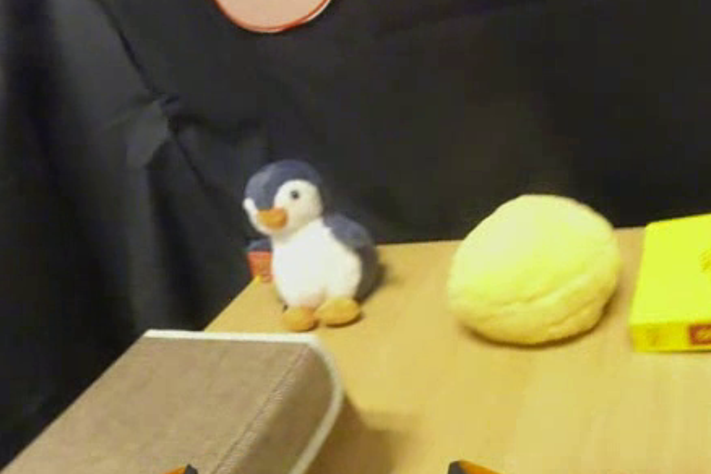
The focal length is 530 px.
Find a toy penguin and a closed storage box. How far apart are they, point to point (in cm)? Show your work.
Toy penguin: pixel (309, 245), depth ≈ 64.4 cm
Closed storage box: pixel (203, 430), depth ≈ 30.6 cm
Offset in the image plane ≈ 14.8 cm
Depth offset = 64.4 - 30.6 = 33.8 cm
Distance = sqrt(offset in the image plane^2 + depth offset^2) = sqrt(14.8^2 + 33.8^2) = 36.9 cm
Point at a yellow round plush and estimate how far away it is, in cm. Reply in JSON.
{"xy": [534, 270], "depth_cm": 45.2}
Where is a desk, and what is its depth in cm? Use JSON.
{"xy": [698, 447], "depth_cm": 30.7}
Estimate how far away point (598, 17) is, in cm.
52.0
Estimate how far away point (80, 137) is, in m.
0.958
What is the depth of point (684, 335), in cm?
38.5
